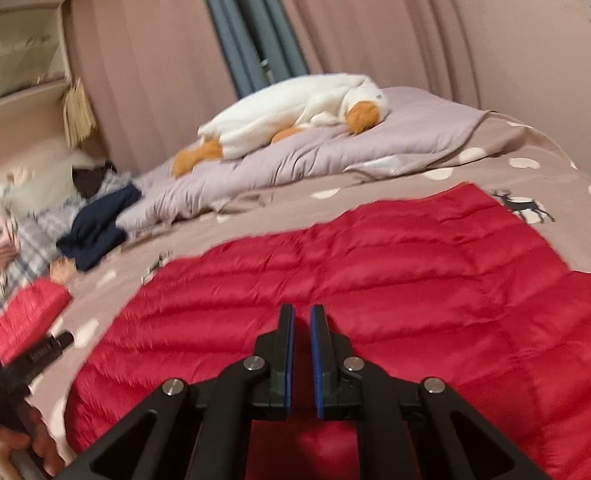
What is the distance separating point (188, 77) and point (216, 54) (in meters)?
0.20

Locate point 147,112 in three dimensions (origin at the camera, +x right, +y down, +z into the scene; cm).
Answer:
(-87.1, -74.8, 122.0)

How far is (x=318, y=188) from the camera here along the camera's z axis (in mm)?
461

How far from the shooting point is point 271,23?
929 mm

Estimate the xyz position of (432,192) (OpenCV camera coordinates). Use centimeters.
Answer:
(19.7, -6.9, 33.7)

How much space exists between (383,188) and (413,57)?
1061 millimetres

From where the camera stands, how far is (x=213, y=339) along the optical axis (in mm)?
130

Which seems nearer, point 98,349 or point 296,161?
point 98,349

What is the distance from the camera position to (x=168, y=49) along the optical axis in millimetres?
1015

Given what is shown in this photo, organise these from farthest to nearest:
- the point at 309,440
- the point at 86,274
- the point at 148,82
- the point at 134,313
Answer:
the point at 148,82 → the point at 86,274 → the point at 134,313 → the point at 309,440

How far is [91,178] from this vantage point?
3.491 feet

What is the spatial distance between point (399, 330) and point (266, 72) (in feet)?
4.48

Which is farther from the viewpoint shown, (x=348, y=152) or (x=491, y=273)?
(x=348, y=152)

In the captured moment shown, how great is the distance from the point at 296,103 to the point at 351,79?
0.24m

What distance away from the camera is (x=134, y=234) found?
0.64m

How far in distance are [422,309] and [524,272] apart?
7.6cm

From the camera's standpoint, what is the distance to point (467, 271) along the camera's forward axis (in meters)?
0.13

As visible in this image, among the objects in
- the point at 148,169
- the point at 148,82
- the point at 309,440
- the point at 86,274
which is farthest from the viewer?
the point at 148,169

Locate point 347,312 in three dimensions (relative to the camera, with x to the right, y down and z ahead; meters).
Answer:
(0.025, 0.035, 0.123)

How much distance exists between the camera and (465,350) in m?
0.09

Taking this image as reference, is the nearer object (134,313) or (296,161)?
(134,313)

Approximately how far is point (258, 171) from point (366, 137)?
236 mm

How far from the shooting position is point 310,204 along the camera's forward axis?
1.408 ft
